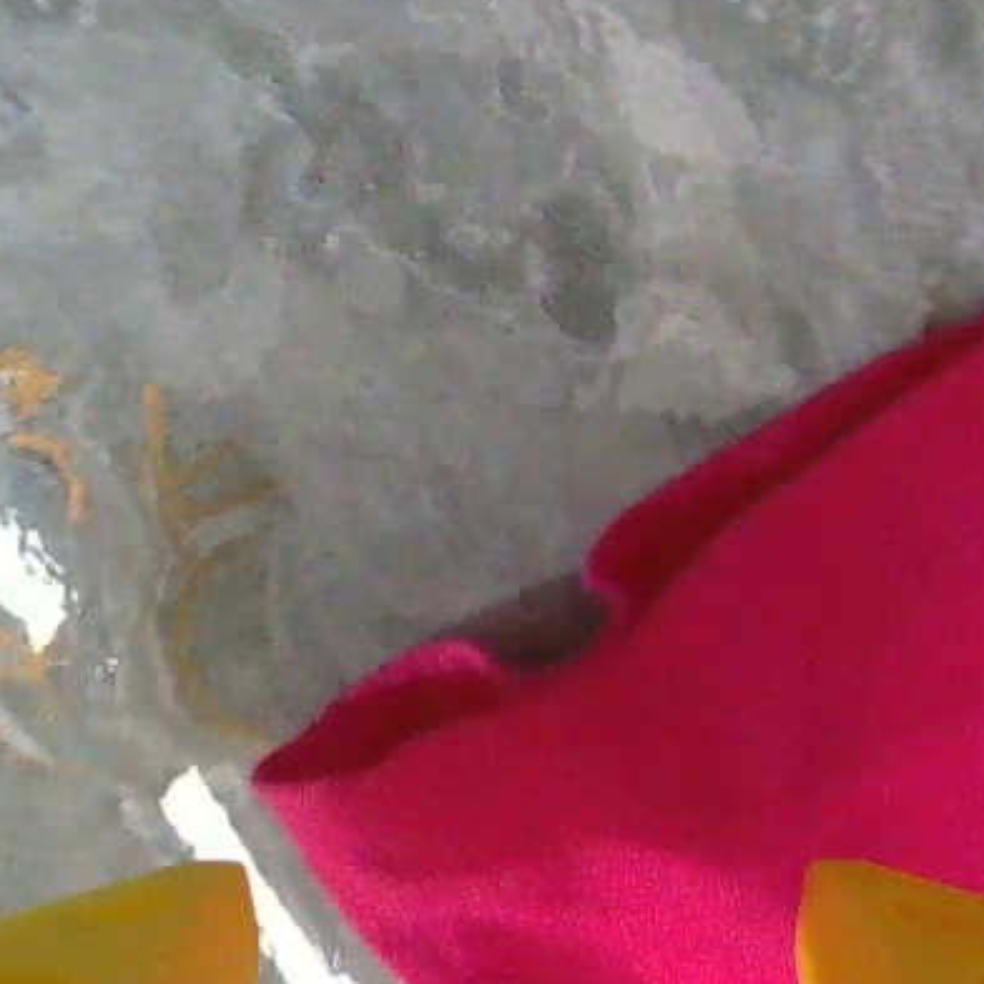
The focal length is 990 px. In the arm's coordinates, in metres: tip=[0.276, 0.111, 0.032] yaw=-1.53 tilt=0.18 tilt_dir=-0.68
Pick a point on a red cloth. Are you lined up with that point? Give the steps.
Red cloth: at (965, 626)
Spot straight below the gripper: (510, 835)
Error right in the picture ~ 0.051 m
Error up in the picture ~ 0.019 m
Picture right, in the arm's axes = (cos(yaw), sin(yaw)) = (cos(-1.53), sin(-1.53)) = (0.041, -0.999)
Picture up, in the arm's axes = (-sin(yaw), cos(yaw)) = (0.999, 0.041)
Move = error right * picture right + error up * picture up = 0.051 * (0.041, -0.999) + 0.019 * (0.999, 0.041) = (0.021, -0.050) m
New position = tip + move = (0.276, 0.111) + (0.021, -0.050) = (0.297, 0.061) m
Distance to move = sqrt(0.021**2 + (-0.050)**2) = 0.054 m
Lined up (within 0.02 m)? 0.054 >= 0.02, so no
